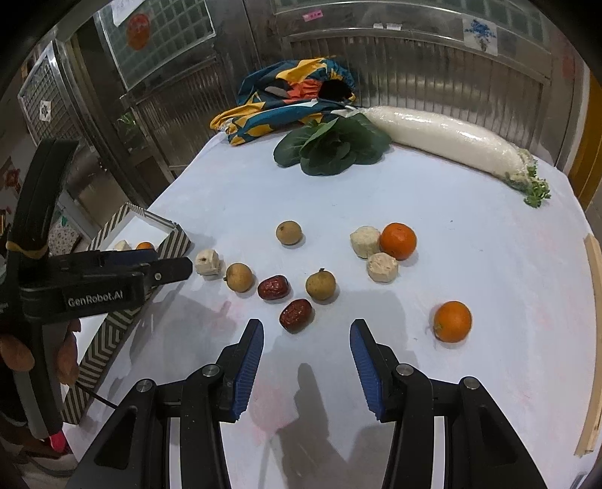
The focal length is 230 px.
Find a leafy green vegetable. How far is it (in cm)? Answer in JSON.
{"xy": [324, 148], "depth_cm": 30.4}
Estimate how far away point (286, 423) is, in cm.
14.5
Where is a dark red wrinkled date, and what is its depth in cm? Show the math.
Pixel: (274, 287)
Opposite edges: (258, 294), (288, 283)
Apparent size = √((288 - 258)² + (294 - 283)²) = 32 px
Physical size ≈ 2.9 cm
Depth = focal length × physical size / apparent size = 230 × 2.9 / 32 = 20.8 cm
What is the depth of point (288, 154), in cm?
32.2
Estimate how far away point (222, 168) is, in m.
0.378
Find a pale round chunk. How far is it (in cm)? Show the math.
Pixel: (381, 267)
Opposite edges: (382, 252), (382, 282)
Apparent size = 282 - 252 = 30 px
Physical size ≈ 2.6 cm
Depth = focal length × physical size / apparent size = 230 × 2.6 / 30 = 19.9 cm
